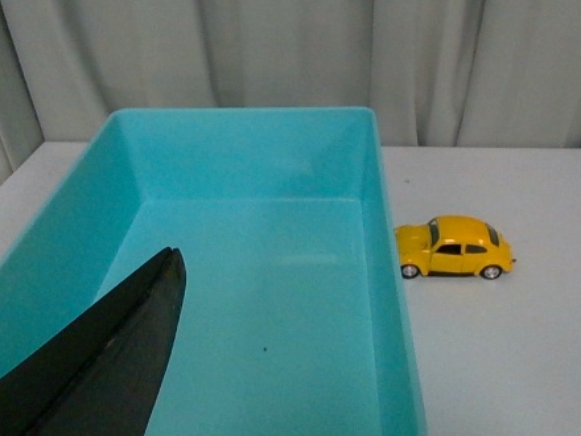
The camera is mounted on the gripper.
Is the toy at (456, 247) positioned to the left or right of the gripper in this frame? Should be right.
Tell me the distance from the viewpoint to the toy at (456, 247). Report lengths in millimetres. Maybe 428 mm.
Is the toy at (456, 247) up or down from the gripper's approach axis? Shift down.
